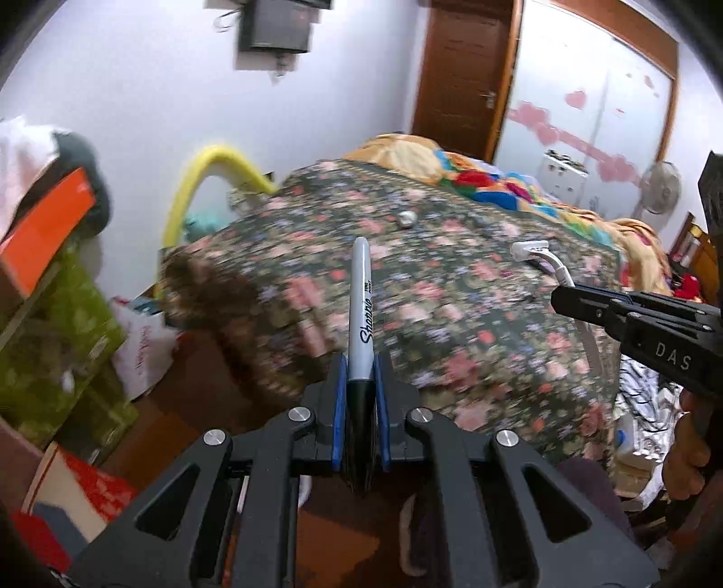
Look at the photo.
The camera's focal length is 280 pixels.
what is distance of the Sharpie marker at x=360, y=298 to the camera
Reply in plain English.
Answer: The Sharpie marker at x=360, y=298 appears at a camera distance of 14.0 centimetres.
Which is nearer in depth, the bed at x=452, y=289 or the spot at x=518, y=118? Reply in plain English.
Answer: Of the spot at x=518, y=118 and the bed at x=452, y=289, the one nearer the lens is the bed at x=452, y=289.
Between the bed at x=452, y=289 and the Sharpie marker at x=360, y=298, what's the distance? Reply in plain English.
Answer: The Euclidean distance from the bed at x=452, y=289 to the Sharpie marker at x=360, y=298 measures 37.2 centimetres.
Next: the spot at x=315, y=302 or the spot at x=263, y=72, which is closer to the camera? Reply in plain English.
Answer: Of the spot at x=315, y=302 and the spot at x=263, y=72, the one in front from the camera's view is the spot at x=315, y=302.
What's the camera's distance to the spot at x=352, y=61? Reply in plain English.
Answer: Seen from the camera, the spot at x=352, y=61 lies at a depth of 139.7 centimetres.
How far away from the viewer does the spot at x=366, y=125 sit? Reply in plain English.
Answer: The depth of the spot at x=366, y=125 is 196.4 centimetres.
Could you estimate how far the spot at x=227, y=364 is from the camera? Reply in plain English.
Answer: The z-distance from the camera to the spot at x=227, y=364 is 73.1 centimetres.
Please report the distance between the lens and the spot at x=361, y=296. Reply in plain English.
Answer: Seen from the camera, the spot at x=361, y=296 lies at a depth of 14.1 centimetres.
